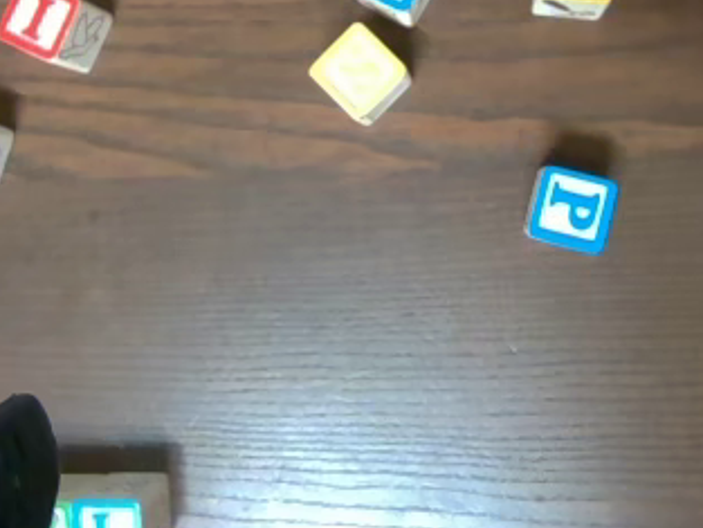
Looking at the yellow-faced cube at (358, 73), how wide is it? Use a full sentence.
The yellow-faced cube at (358, 73) is roughly 3.5 cm across.

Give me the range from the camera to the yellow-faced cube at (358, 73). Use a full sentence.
The range from the camera to the yellow-faced cube at (358, 73) is 30.1 cm.

